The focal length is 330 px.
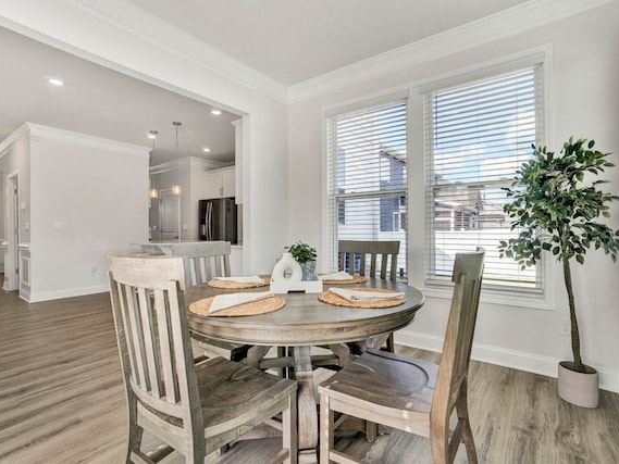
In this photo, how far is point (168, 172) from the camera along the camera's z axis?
298 inches

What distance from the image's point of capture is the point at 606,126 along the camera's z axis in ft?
7.32

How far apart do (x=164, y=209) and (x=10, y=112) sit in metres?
3.43

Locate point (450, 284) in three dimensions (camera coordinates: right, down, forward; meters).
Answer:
(1.26, 0.47, 2.92)

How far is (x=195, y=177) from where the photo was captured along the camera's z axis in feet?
23.0

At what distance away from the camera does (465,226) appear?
9.22 feet

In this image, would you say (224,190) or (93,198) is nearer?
(93,198)

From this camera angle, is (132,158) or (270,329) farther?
(132,158)

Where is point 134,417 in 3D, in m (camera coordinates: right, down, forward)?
(-0.69, 0.73, 1.28)

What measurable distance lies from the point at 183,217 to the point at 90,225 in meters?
1.81

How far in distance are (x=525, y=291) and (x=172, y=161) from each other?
6.99 meters

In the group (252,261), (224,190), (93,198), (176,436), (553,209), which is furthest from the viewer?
(224,190)

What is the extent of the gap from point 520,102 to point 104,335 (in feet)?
14.6

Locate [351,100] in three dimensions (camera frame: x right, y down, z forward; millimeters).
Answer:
(445, -1382, 3433)

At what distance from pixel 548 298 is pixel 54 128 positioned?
6.64 metres

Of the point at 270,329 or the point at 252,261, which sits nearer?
the point at 270,329

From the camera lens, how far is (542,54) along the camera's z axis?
245cm

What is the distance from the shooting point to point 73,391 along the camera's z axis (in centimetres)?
223

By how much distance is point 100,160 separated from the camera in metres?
5.69

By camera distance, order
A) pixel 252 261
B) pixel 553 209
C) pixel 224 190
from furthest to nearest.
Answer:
pixel 224 190 > pixel 252 261 > pixel 553 209

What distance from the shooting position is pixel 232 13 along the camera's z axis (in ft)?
8.23

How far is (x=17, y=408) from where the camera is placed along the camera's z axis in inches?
79.8

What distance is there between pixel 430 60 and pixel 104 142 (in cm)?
541
